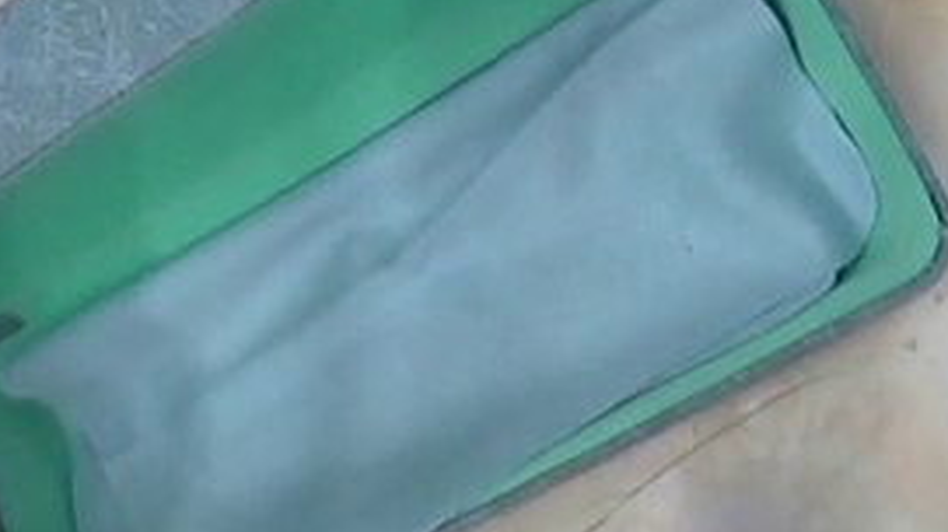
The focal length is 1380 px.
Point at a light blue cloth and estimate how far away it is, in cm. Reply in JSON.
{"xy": [638, 194], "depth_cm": 21.0}
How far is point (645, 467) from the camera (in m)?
0.212
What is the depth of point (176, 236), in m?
0.223
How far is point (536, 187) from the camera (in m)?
0.215
